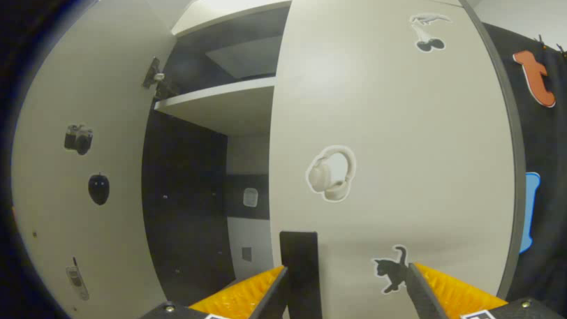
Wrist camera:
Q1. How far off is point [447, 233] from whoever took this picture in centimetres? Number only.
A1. 14.7

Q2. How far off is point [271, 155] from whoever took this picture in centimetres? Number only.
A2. 20.2

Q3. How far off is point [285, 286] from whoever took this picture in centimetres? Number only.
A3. 13.1

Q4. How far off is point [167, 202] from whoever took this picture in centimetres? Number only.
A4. 35.5

